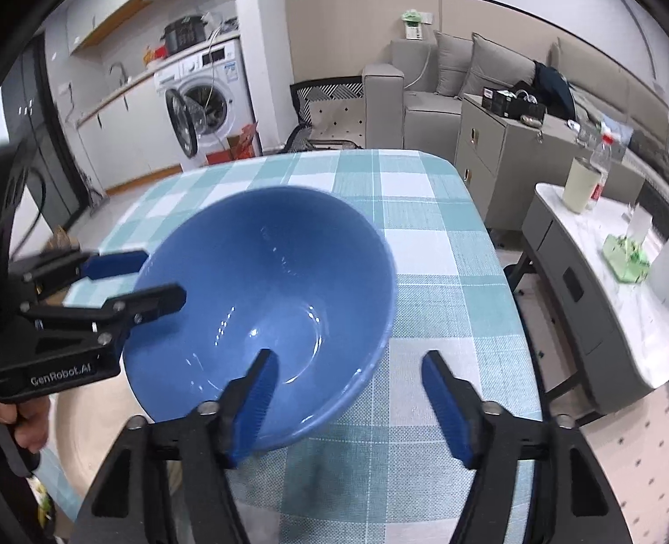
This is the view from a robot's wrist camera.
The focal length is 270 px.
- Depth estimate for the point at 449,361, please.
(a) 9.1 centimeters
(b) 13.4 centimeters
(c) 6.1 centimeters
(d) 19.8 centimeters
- (d) 19.8 centimeters
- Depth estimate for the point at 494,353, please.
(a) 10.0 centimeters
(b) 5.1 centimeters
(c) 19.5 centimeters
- (c) 19.5 centimeters
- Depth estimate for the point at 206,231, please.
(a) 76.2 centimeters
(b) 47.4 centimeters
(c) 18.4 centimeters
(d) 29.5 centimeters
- (c) 18.4 centimeters
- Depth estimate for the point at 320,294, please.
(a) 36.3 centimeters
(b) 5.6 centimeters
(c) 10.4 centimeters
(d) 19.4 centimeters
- (d) 19.4 centimeters
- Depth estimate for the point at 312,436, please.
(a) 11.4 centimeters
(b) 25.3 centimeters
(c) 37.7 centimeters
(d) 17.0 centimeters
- (d) 17.0 centimeters
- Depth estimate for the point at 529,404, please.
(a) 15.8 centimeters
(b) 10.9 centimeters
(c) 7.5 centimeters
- (a) 15.8 centimeters
